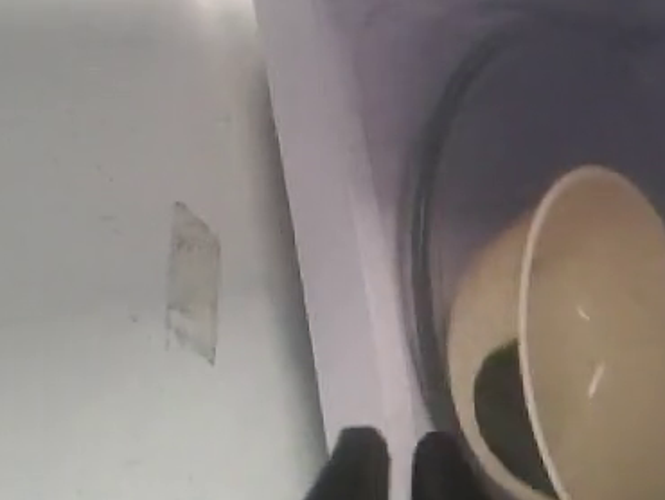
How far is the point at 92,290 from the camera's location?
0.904 feet

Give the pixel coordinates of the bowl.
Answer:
(606, 362)

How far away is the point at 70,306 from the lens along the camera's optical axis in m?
0.269

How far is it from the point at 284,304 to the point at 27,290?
0.093 metres

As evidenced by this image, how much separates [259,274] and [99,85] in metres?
0.082

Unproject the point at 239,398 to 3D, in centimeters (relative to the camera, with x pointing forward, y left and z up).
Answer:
(30.0, 3.1, -5.0)

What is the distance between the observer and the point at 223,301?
307mm

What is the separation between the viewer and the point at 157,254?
0.968 ft

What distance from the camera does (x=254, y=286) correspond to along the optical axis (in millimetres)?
317

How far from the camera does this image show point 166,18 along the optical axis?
32.7 cm

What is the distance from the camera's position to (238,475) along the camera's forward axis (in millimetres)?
292

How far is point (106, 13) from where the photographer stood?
310 mm

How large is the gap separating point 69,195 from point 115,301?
35mm

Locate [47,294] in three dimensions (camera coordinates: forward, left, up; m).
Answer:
(0.265, 0.081, -0.013)

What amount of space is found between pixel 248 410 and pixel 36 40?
5.32 inches
